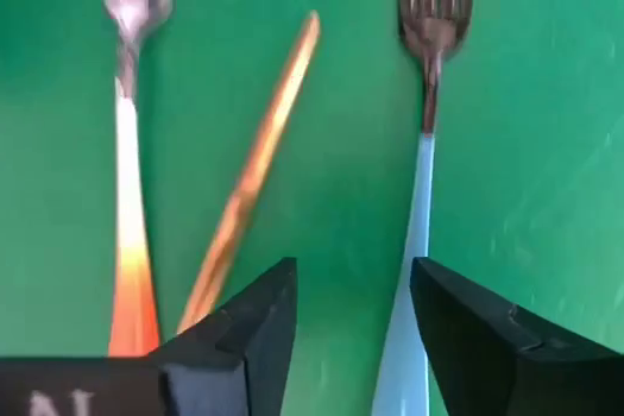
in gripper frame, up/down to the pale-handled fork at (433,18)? up by 70 millimeters
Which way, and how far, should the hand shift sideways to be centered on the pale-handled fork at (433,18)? right by 22 millimeters
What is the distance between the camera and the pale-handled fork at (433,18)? 119 millimeters
